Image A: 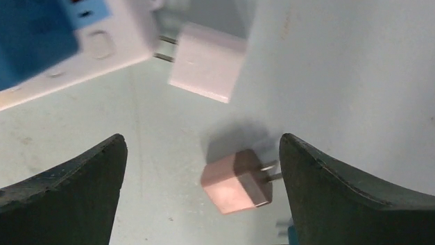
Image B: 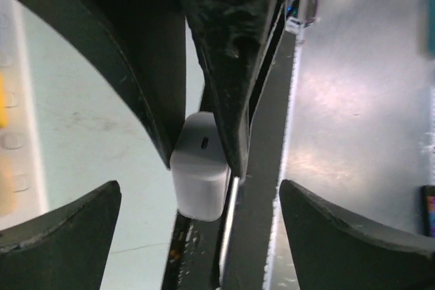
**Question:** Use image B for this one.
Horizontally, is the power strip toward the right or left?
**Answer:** left

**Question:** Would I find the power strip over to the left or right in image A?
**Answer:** left

